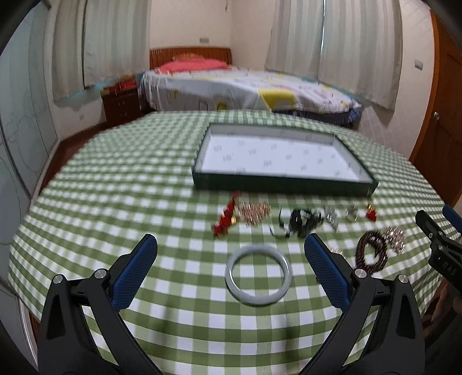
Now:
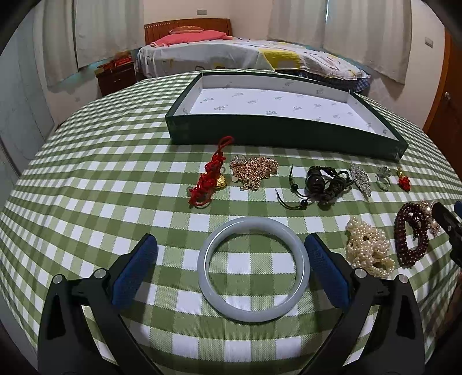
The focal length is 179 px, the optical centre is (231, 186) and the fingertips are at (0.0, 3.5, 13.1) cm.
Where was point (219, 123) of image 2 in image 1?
[231, 178]
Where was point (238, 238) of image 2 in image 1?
[246, 257]
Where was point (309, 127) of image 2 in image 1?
[294, 180]
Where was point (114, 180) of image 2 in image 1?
[151, 215]
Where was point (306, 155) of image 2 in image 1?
[292, 199]
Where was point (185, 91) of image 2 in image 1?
[199, 141]
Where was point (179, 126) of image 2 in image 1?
[200, 177]
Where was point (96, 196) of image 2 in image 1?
[137, 226]
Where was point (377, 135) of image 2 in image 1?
[350, 181]
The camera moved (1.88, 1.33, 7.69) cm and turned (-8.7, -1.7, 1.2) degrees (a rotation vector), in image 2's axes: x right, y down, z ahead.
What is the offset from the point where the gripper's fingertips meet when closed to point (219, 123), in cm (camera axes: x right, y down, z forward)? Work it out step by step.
Same point in image 1: (231, 178)
Lens distortion: too large to triangulate
Depth by eye: about 16.5 cm
Right of the camera: about -1.1 cm
Down from the camera: about -6.1 cm
From the fingertips = (right, down, depth) - fingertips = (-1.1, -6.1, 16.5) - (0.0, 3.5, 13.1) = (-1.1, -9.6, 3.4) cm
Would the fingertips close on that exact spot? no
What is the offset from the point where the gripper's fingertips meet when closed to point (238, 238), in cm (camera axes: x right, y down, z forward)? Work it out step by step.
Same point in image 1: (246, 257)
Lens distortion: small
With the camera's turn undone = (246, 257) rotated by (8.7, 1.7, -1.2) degrees = (252, 227)
Disparity in x = 252 - 238 = 14 px
Pixels from centre = 252 - 231 = 21 px
Depth = (focal length * move right - pixels from centre * move ahead) / disparity = (179 * 1.88 - 21 * 7.69) / 14 = (336.52 - 161.49) / 14 = 175.03 / 14 = 12.5 cm
Right of the camera = (x - centre x) * depth / focal length = (238 - 231) * 12.5 / 179 = 0.5 cm
Down from the camera = (y - centre y) * depth / focal length = (238 - 186) * 12.5 / 179 = 3.6 cm
From the fingertips = (right, down, depth) - fingertips = (0.5, 3.6, 12.5) - (0.0, 3.5, 13.1) = (0.5, 0.1, -0.6) cm
Would the fingertips close on that exact spot? yes
